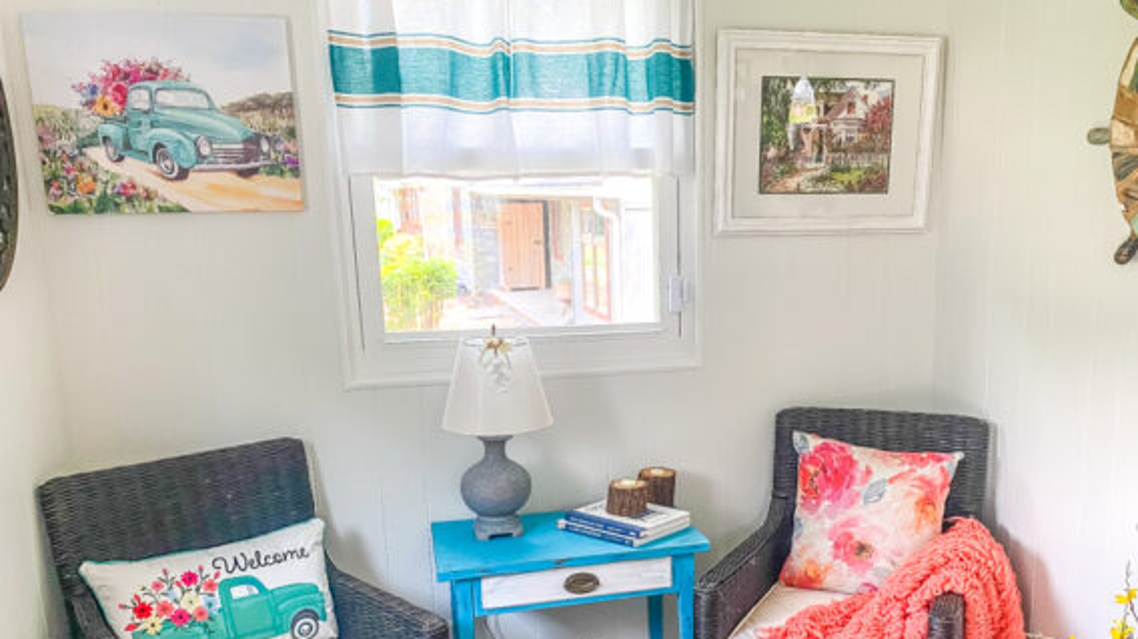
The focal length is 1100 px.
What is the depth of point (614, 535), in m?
2.61
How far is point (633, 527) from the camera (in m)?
2.64
